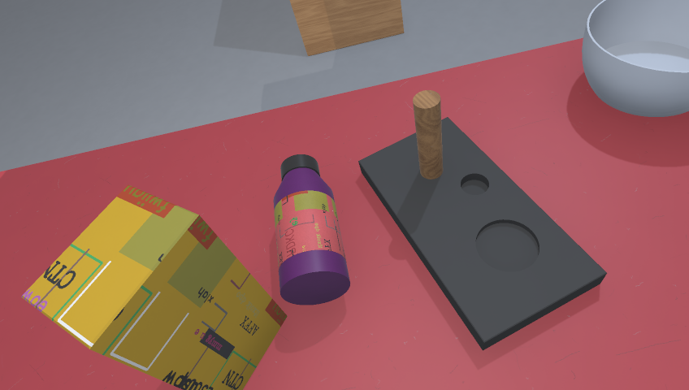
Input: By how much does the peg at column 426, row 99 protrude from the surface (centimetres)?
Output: 6.8 centimeters
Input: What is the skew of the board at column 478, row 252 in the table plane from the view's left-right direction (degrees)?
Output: 65 degrees
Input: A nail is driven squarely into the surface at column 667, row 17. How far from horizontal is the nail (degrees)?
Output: 13 degrees
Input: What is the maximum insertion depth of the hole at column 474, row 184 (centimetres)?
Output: 0.8 centimeters
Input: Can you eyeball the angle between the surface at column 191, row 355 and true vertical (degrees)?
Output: 0 degrees
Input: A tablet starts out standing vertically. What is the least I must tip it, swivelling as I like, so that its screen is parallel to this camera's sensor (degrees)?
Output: 51 degrees
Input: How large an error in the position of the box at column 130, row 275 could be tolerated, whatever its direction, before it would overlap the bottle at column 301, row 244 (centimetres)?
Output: 0.5 centimeters
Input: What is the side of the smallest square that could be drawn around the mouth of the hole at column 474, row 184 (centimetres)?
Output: 1.9 centimeters
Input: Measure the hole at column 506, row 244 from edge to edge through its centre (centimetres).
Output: 3.7 centimeters
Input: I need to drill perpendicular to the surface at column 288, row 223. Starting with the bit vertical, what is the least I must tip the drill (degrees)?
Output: 22 degrees
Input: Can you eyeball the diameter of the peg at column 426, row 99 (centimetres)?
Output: 1.7 centimeters
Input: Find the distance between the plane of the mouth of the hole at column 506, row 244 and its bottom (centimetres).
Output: 0.4 centimeters
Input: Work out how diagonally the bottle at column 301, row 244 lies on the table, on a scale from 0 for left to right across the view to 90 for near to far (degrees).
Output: 80 degrees
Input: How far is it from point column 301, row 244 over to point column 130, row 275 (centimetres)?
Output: 10.6 centimeters
